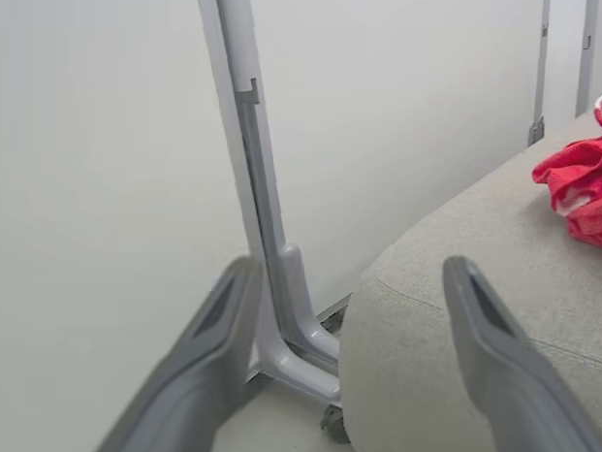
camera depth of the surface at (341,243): 87 centimeters
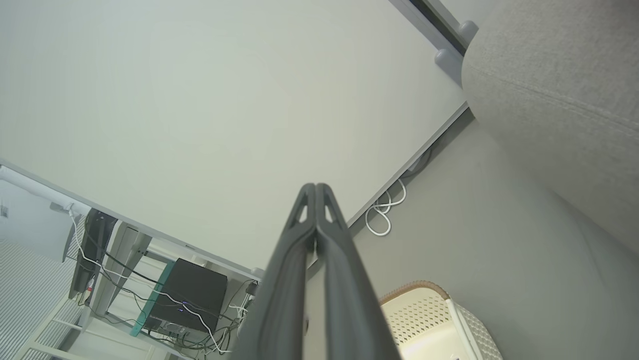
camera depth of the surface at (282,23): 56 centimeters
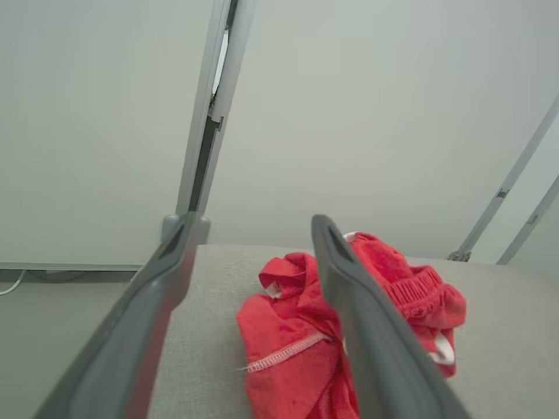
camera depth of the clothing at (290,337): 21 centimeters
